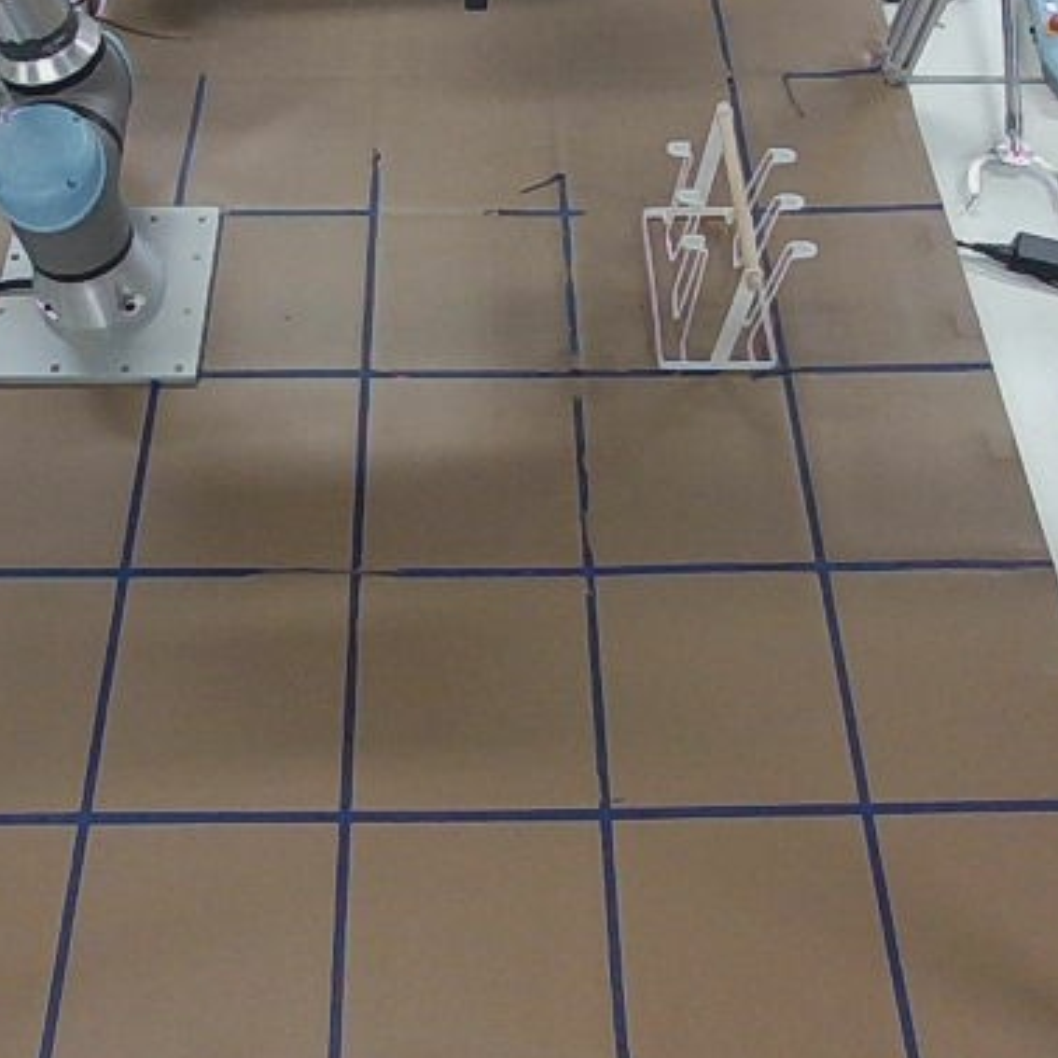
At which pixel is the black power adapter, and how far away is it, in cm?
(1042, 250), 132.7 cm
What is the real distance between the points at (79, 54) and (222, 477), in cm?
46.3
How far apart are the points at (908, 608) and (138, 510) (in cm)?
79.8
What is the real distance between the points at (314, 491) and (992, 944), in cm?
75.2
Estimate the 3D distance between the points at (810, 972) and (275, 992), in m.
0.454
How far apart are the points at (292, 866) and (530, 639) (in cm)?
30.2
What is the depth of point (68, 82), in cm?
107.1
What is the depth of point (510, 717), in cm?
98.7
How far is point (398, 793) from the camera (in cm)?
95.4
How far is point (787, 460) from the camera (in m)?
1.120
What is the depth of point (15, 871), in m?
0.924
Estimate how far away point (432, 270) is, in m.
1.256
